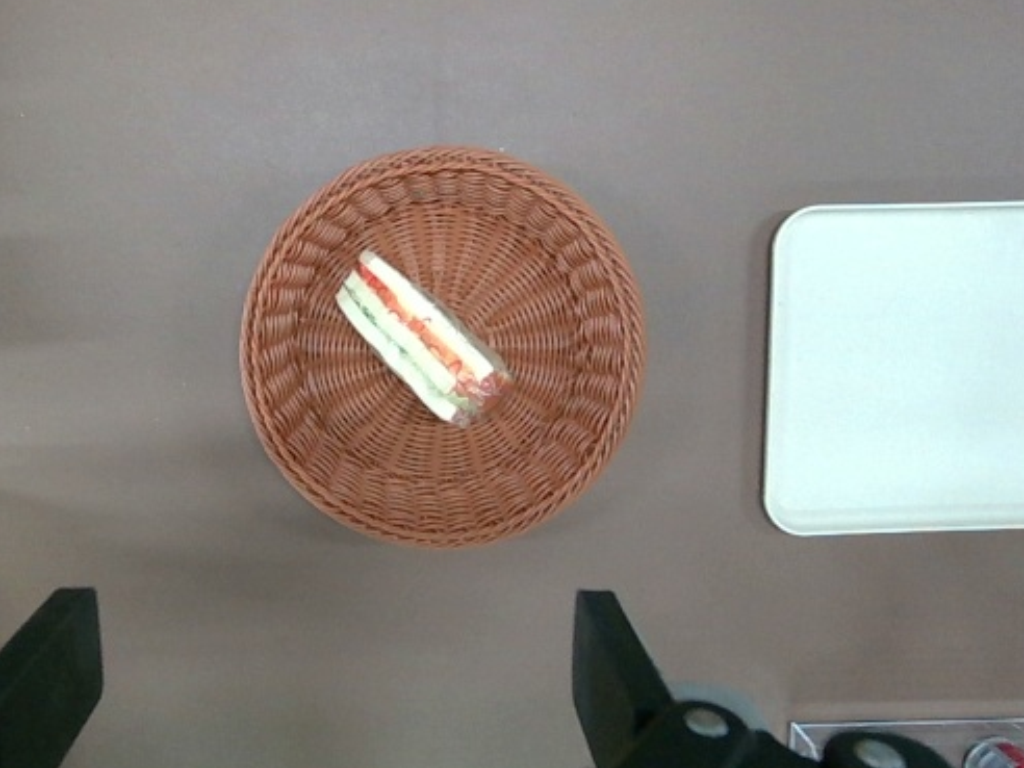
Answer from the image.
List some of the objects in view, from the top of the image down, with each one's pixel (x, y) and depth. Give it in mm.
- brown wicker basket: [525, 263]; 616 mm
- packaged bread: [454, 373]; 518 mm

